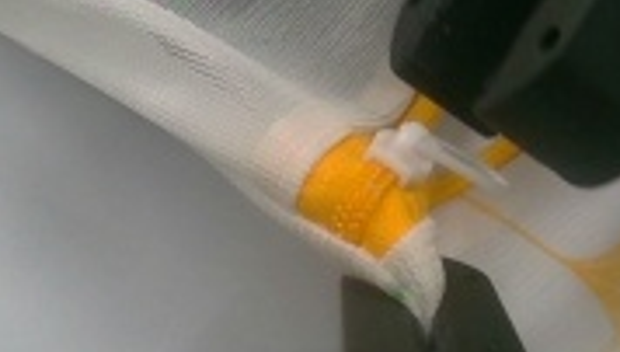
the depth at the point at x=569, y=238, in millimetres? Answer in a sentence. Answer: The point at x=569, y=238 appears at a camera distance of 150 mm.
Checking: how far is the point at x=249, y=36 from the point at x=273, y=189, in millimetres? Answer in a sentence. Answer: The point at x=249, y=36 and the point at x=273, y=189 are 72 mm apart.
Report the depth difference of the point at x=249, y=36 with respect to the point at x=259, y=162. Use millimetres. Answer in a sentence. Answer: Depth-wise, the point at x=249, y=36 exceeds the point at x=259, y=162 by 65 mm.
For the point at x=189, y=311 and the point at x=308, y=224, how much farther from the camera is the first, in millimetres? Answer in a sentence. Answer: Measured from the camera, the point at x=189, y=311 sits behind the point at x=308, y=224 by 39 mm.
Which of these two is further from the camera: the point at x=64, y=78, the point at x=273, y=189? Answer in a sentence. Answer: Of the two, the point at x=64, y=78 and the point at x=273, y=189, the farther is the point at x=64, y=78.
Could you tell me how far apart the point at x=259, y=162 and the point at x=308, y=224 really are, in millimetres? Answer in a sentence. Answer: The distance from the point at x=259, y=162 to the point at x=308, y=224 is 10 mm.
